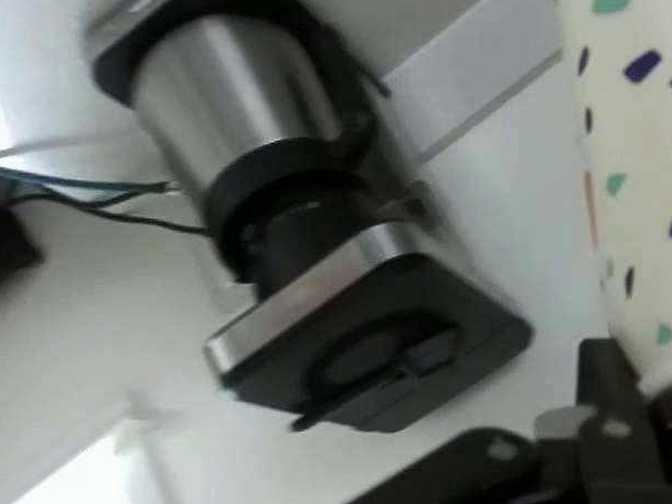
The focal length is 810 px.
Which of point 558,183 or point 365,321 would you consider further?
point 558,183

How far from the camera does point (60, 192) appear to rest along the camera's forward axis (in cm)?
82.8

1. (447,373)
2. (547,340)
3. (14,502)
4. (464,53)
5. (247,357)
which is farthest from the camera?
(14,502)

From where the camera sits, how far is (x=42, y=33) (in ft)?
2.235

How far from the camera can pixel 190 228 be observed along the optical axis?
3.016 ft

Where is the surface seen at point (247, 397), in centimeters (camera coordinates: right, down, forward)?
(-5.8, 9.8, 55.3)

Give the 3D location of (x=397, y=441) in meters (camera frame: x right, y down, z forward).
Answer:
(0.058, 0.180, 0.759)

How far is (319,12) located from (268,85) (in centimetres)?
14.9

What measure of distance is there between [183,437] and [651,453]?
821 mm

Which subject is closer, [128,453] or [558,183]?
[558,183]

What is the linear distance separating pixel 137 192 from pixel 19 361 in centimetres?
34.6

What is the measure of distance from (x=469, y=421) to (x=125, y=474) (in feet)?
1.322

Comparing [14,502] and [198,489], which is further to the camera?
[14,502]

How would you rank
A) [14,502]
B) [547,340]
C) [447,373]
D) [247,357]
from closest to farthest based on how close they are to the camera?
[247,357] → [447,373] → [547,340] → [14,502]

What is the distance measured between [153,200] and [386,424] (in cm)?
35.2

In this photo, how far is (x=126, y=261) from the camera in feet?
3.297

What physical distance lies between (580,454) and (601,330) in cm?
60.5

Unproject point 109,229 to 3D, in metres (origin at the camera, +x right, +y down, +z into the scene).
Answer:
(-0.265, -0.024, 1.032)

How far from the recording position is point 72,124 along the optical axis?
2.514ft

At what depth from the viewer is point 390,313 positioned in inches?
21.08

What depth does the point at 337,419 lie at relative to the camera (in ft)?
2.028

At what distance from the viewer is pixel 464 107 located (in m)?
0.822

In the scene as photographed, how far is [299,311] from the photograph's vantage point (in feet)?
1.687
